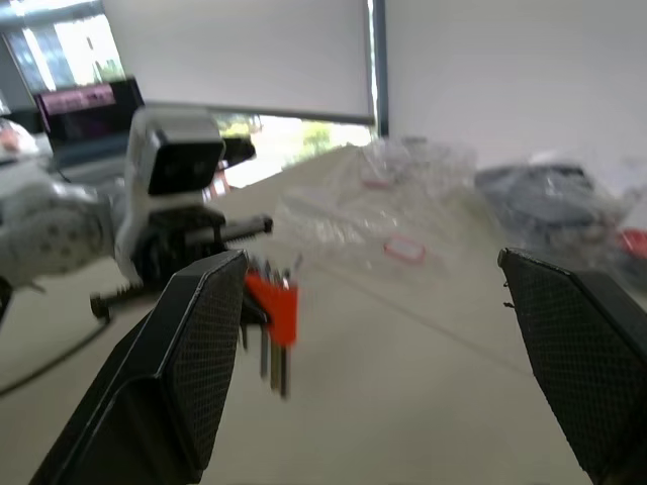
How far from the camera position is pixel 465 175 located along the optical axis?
24.37 inches

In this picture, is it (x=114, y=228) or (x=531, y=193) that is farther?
(x=531, y=193)

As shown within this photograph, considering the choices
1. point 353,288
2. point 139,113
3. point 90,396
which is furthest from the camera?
point 353,288

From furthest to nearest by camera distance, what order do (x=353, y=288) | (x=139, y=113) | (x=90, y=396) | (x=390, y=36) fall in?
(x=390, y=36) > (x=353, y=288) > (x=139, y=113) > (x=90, y=396)

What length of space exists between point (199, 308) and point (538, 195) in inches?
21.22

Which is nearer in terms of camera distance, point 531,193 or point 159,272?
point 159,272

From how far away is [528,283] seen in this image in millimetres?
89

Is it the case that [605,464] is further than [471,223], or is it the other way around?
[471,223]

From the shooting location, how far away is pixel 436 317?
400mm

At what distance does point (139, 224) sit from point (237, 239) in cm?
5.6

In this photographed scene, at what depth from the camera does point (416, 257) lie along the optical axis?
0.49 m

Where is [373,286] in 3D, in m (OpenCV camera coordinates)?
(0.062, 0.052, 0.461)

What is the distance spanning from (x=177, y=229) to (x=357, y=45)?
0.89 metres

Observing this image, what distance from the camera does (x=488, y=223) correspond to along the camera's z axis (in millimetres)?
537

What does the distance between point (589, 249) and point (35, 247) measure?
51.2 centimetres

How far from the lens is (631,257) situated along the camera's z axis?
1.281 ft

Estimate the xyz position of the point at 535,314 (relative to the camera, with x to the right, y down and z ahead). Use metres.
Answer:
(0.046, 0.016, 0.086)

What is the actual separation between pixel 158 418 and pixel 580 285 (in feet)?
0.25

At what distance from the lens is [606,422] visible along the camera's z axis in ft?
0.21

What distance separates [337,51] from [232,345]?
3.421 feet

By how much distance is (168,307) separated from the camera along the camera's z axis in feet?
0.23

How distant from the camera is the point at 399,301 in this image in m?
0.43

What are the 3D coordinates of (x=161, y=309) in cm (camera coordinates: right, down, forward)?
(-2.7, 1.2, 6.9)
